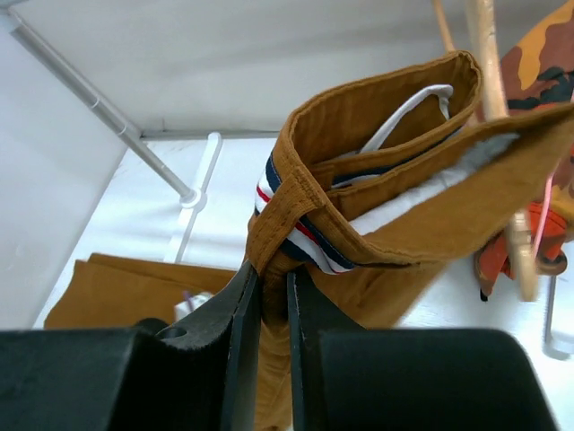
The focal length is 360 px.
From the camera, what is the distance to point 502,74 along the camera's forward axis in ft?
1.227

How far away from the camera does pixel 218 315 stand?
3.35 inches

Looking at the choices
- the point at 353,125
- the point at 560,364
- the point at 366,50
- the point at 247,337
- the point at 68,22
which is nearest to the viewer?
the point at 247,337

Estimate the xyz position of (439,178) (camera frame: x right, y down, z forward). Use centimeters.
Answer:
(7.4, -2.0, 17.5)

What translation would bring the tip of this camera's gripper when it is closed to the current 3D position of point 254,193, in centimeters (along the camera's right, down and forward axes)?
(-7.0, -7.3, 62.4)

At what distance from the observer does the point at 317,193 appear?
10.3 centimetres

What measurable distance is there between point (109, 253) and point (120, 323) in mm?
212

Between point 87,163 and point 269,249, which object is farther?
point 87,163

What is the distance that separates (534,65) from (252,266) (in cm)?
38.3

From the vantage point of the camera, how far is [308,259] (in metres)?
0.119

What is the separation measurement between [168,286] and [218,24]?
500mm

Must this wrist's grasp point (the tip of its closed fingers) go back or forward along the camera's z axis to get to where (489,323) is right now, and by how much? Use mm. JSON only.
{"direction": "forward", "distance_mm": 356}

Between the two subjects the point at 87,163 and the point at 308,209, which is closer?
the point at 308,209

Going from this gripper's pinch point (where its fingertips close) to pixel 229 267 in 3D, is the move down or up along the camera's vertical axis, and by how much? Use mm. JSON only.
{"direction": "down", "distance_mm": 78}

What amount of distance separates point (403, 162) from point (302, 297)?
0.292ft

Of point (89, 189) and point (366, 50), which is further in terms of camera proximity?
point (89, 189)

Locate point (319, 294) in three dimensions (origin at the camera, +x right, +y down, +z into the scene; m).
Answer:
(0.009, 0.021, 0.099)

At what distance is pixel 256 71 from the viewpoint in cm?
69.8

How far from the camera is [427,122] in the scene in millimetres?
160

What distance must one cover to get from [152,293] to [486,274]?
0.592 metres

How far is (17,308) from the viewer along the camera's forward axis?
801 mm

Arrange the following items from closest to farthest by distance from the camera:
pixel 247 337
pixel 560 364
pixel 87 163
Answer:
pixel 247 337, pixel 560 364, pixel 87 163

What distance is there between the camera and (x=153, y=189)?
0.896 meters

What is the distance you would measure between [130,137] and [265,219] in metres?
0.593

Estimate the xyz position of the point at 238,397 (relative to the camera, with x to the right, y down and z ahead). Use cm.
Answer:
(-1.1, 3.8, 7.6)

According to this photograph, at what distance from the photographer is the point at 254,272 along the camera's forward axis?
121mm

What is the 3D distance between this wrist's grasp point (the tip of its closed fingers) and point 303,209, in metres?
0.050
